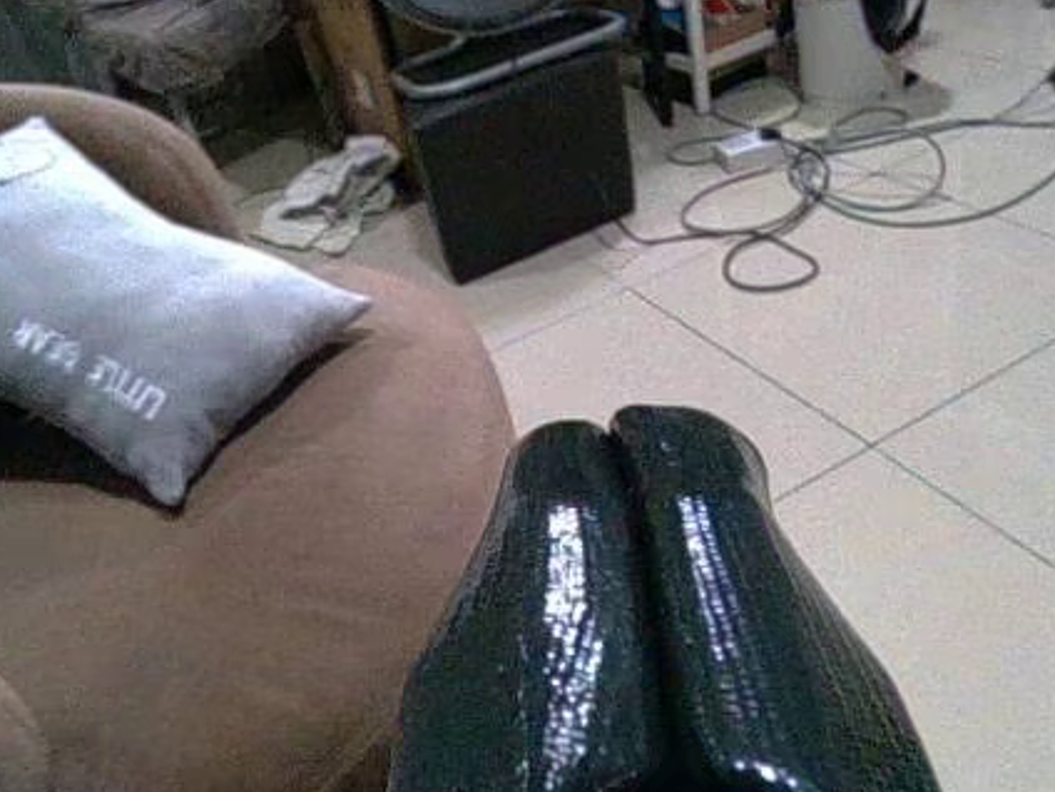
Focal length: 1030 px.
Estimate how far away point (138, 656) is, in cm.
69.4
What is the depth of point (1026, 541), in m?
1.12
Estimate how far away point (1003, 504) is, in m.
1.17
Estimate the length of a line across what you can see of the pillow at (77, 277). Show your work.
Physical size: about 21.4 cm
Opposite edges: (7, 400), (126, 193)
Size in the image = sqrt((126 - 7)^2 + (400 - 193)^2) = 239 px
